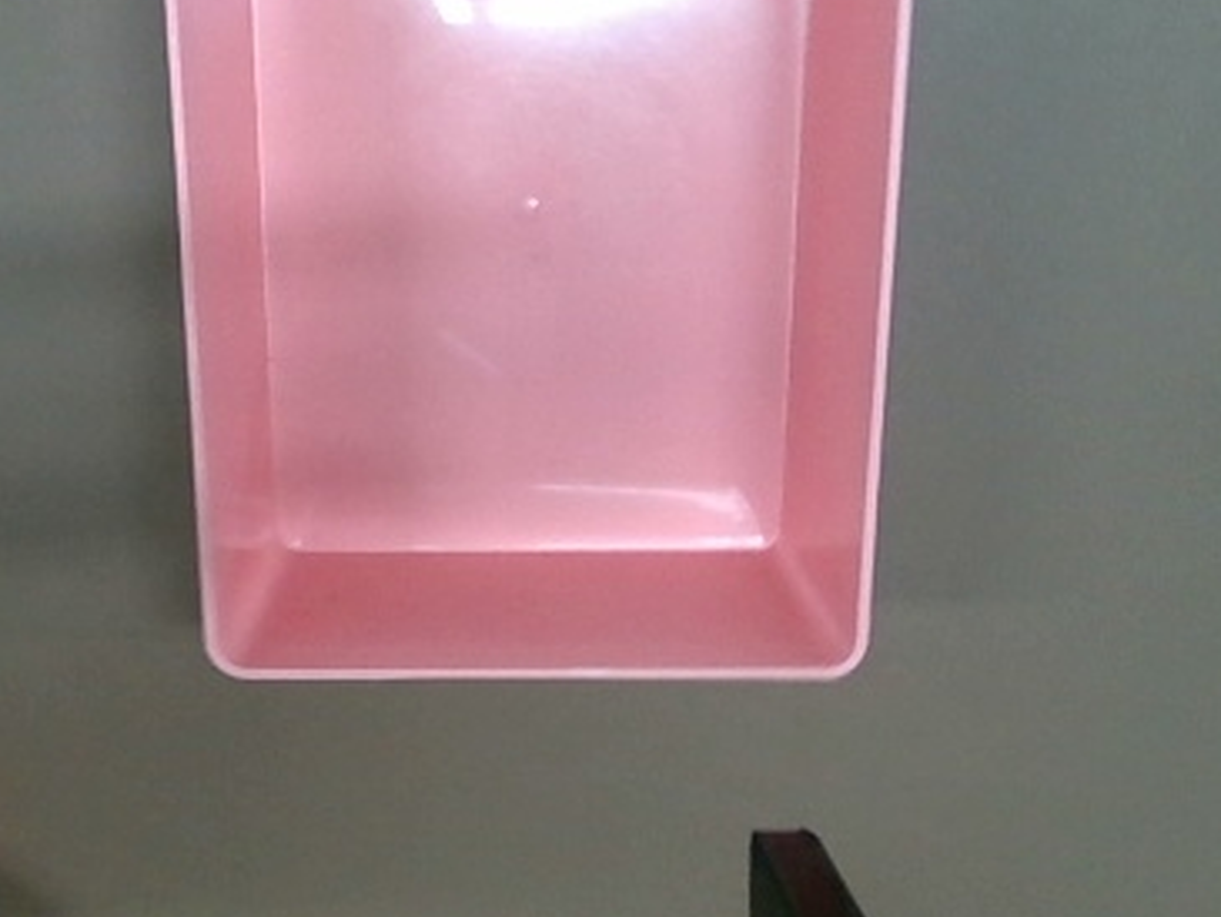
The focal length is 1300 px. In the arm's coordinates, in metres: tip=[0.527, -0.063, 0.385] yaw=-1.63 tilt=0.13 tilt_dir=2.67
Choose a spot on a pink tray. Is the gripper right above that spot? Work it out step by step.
Pink tray: at (540, 8)
Spot straight below the gripper: (468, 305)
Error right in the image ≈ 0.029 m
Error up in the image ≈ 0.119 m
Image right, in the arm's axes = (cos(yaw), sin(yaw)) = (cos(-1.63), sin(-1.63)) = (-0.059, -0.998)
Image up, in the arm's axes = (-sin(yaw), cos(yaw)) = (0.998, -0.059)
Move = error right * image right + error up * image up = 0.029 * (-0.059, -0.998) + 0.119 * (0.998, -0.059) = (0.117, -0.036) m
Goal = tip + move = (0.527, -0.063) + (0.117, -0.036) = (0.644, -0.099) m
Length of the move = sqrt(0.117^2 + (-0.036)^2) = 0.122 m
Lined up (within 0.02 m)? 0.122 >= 0.02, so no
